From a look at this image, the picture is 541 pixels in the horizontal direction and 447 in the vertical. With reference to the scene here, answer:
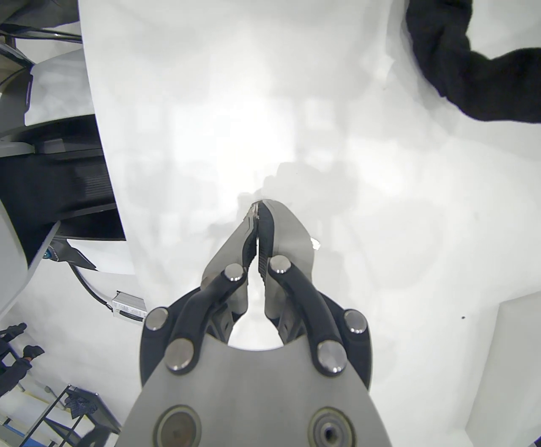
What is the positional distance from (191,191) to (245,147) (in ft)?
0.180

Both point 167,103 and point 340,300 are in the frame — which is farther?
point 340,300

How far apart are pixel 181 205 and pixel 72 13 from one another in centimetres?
33.0

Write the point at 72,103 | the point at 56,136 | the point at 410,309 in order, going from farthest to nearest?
the point at 56,136, the point at 72,103, the point at 410,309

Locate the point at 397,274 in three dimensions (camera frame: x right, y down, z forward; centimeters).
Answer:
(11.1, 4.8, 16.2)

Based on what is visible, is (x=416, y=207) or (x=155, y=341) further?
(x=416, y=207)

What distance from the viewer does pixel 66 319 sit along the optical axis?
134.2cm

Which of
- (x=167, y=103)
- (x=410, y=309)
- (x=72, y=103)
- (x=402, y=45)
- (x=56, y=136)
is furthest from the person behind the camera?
(x=56, y=136)

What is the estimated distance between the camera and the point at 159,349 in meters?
0.064

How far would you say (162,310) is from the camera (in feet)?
0.248

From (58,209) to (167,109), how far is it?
547mm

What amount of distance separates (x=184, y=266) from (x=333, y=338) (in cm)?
15.9

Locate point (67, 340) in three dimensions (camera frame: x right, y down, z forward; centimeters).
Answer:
(-151.0, 96.2, 145.0)

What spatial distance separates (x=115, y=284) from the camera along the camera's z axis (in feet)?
3.645

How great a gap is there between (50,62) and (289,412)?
68.9cm

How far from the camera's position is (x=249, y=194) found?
15.4cm

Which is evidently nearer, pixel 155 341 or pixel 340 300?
pixel 155 341

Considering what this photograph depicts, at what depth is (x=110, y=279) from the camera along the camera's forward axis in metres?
1.102

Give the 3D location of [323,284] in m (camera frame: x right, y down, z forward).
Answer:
(0.052, 0.060, 0.176)

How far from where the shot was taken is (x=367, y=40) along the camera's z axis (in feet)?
0.359

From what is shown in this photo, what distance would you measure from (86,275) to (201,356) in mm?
1487

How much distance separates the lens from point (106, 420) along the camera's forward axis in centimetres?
186.3

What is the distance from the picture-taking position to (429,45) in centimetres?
9.2
